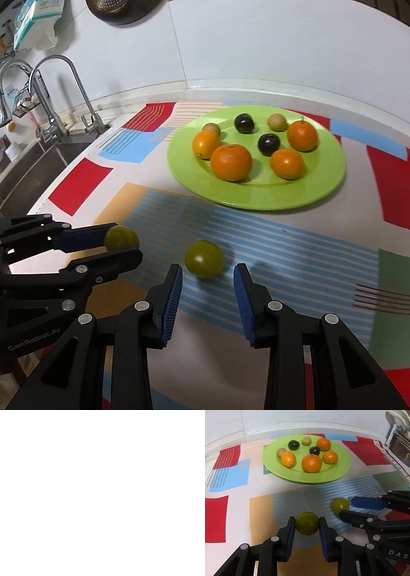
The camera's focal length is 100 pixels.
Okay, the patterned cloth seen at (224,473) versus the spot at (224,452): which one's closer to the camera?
the patterned cloth seen at (224,473)

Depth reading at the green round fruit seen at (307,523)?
4.2 in

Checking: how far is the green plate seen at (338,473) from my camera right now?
7.9 in

